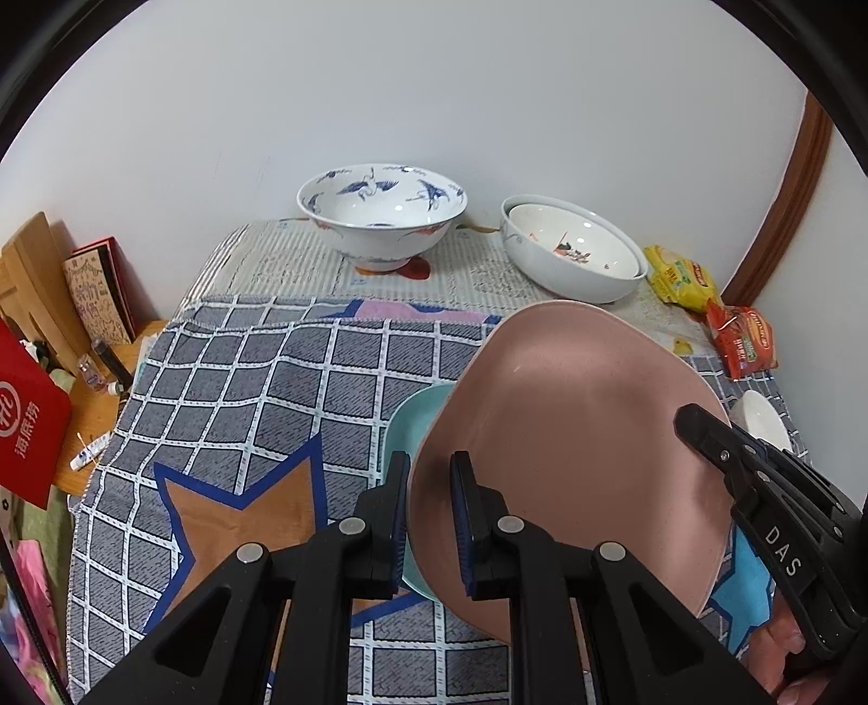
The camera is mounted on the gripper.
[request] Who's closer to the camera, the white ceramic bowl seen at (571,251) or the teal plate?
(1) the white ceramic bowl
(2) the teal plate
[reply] 2
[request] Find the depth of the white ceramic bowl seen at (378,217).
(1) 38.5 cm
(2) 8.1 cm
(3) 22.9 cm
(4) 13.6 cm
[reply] 1
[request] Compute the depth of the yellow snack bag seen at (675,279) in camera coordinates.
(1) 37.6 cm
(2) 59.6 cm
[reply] 1
